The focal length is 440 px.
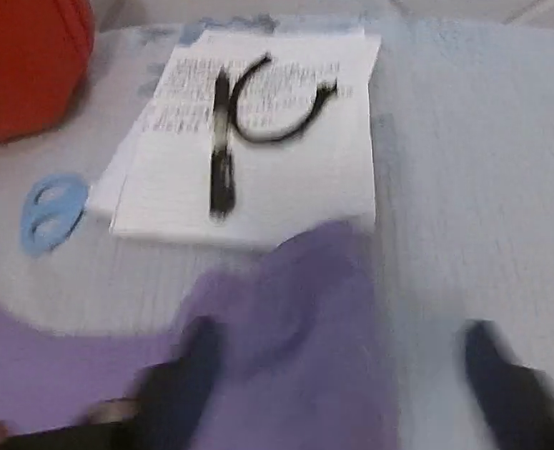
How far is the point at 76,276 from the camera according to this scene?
282mm

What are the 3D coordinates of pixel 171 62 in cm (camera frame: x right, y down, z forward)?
(-9.6, -14.0, 35.9)

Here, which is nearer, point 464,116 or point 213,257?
point 213,257

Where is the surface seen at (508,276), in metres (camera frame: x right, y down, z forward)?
(0.140, 0.033, 0.241)

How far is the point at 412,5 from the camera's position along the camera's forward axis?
1.771 ft

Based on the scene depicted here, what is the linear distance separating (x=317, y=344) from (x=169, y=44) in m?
0.33

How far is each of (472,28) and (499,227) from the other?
230 mm

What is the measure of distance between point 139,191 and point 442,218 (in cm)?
20.4

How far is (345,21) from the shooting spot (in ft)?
1.24

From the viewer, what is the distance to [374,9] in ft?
1.82

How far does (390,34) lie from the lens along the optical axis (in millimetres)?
373

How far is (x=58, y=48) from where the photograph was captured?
318mm

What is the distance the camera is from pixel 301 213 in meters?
0.26

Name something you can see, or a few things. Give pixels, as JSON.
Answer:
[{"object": "blue ring", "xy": [54, 211]}]

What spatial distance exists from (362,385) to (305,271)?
73 millimetres

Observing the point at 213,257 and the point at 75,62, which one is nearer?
the point at 213,257

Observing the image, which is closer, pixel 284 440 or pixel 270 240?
pixel 284 440

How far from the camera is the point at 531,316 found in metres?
0.23
